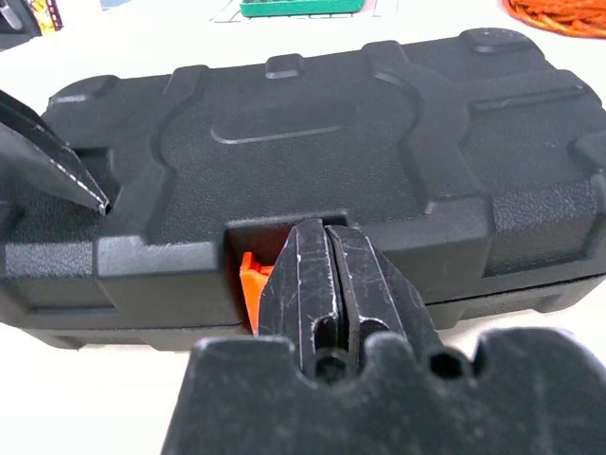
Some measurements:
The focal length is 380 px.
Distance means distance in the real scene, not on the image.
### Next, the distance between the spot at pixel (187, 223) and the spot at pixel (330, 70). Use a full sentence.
From the spot at pixel (187, 223) to the spot at pixel (330, 70) it is 11.0 cm.

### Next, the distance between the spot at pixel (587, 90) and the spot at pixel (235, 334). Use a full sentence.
From the spot at pixel (587, 90) to the spot at pixel (235, 334) it is 16.9 cm.

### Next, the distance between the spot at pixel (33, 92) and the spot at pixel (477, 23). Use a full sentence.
From the spot at pixel (33, 92) to the spot at pixel (477, 23) it is 42.6 cm.

